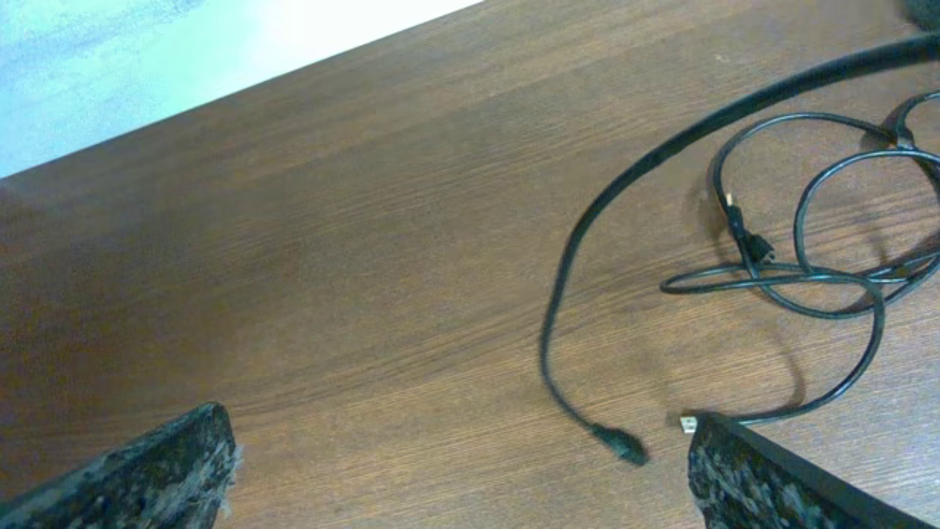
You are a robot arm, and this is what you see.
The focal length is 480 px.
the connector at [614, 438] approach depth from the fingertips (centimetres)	20.9
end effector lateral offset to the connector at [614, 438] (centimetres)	right 11.5
